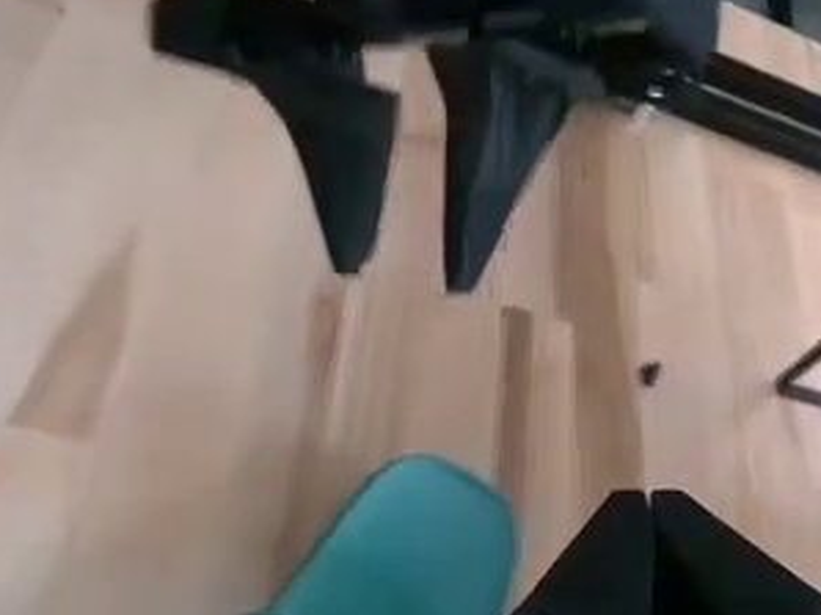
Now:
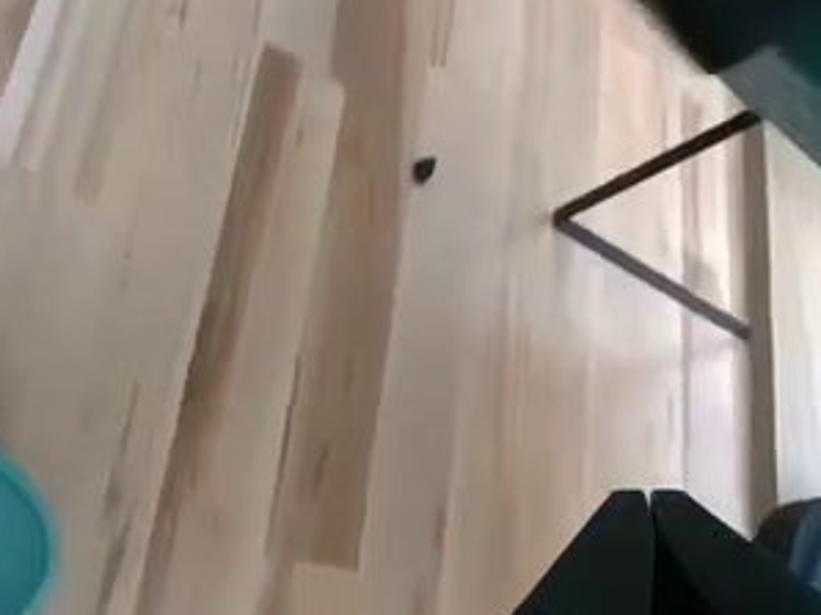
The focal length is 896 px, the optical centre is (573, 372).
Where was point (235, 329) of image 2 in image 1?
[519, 544]
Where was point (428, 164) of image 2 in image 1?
[653, 368]
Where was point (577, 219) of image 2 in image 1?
[798, 382]
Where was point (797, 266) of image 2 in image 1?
out of view
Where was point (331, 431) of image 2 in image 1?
out of view
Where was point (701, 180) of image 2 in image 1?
out of view
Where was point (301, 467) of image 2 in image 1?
out of view
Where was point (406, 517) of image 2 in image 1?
out of view
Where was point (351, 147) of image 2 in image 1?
[585, 372]
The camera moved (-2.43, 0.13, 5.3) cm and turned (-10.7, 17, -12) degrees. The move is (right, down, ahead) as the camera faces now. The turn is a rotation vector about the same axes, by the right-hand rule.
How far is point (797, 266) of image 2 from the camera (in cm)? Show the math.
In image 1: out of view, so can't triangulate
Estimated depth ≈ 42.5 cm
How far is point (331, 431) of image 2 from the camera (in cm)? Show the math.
In image 1: out of view, so can't triangulate
Estimated depth ≈ 39.0 cm
